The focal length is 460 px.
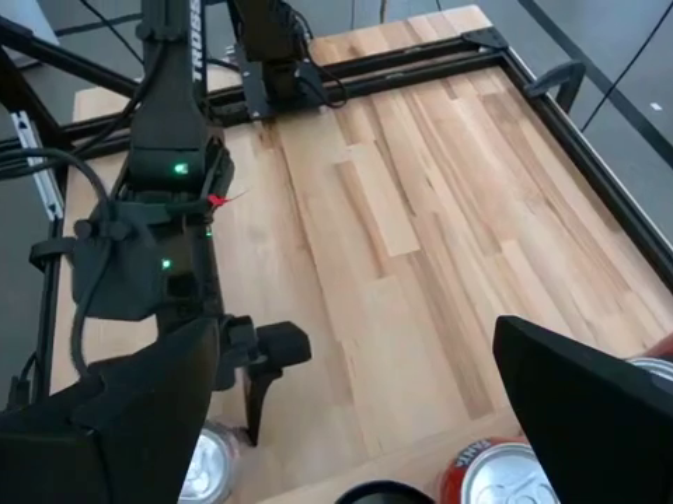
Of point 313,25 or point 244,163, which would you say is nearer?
point 244,163

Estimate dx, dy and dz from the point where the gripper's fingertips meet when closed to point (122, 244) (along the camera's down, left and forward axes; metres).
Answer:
(-0.024, 0.142, 0.174)

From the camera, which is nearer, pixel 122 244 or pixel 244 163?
pixel 122 244

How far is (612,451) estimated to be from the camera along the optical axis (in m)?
0.072

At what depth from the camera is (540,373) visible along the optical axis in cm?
9.0

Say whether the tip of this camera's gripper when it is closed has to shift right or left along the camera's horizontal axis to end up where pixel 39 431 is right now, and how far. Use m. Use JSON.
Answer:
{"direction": "left", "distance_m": 0.043}

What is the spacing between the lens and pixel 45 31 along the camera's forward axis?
2229 millimetres

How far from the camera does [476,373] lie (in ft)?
1.617

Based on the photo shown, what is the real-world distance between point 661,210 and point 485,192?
1397 millimetres

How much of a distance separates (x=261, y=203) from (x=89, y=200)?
26.2cm

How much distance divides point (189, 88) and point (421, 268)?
34.7cm

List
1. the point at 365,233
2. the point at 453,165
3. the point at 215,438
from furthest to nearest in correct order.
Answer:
the point at 453,165 → the point at 365,233 → the point at 215,438

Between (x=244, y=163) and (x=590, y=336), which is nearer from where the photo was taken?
(x=590, y=336)

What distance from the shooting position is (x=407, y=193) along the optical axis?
2.081 ft

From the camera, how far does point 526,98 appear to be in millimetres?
722

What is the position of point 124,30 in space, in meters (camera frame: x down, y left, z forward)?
(-1.191, 1.140, 2.385)

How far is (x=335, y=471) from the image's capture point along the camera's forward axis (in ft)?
1.458

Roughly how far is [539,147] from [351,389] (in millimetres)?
447

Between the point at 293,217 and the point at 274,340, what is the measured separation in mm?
270

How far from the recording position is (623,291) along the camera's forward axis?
0.540 metres

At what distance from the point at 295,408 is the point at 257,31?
47.9 centimetres

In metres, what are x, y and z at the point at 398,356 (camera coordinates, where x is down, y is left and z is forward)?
(0.116, -0.069, 0.507)

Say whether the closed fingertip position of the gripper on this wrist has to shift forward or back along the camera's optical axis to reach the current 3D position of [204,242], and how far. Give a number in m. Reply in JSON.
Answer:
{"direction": "forward", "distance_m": 0.244}

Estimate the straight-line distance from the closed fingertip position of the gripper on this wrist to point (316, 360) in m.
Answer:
0.413

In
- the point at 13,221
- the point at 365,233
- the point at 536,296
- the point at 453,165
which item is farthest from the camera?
the point at 13,221

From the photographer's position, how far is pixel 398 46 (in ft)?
2.661

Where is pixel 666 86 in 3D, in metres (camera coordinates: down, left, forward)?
(-0.720, -1.431, 2.017)
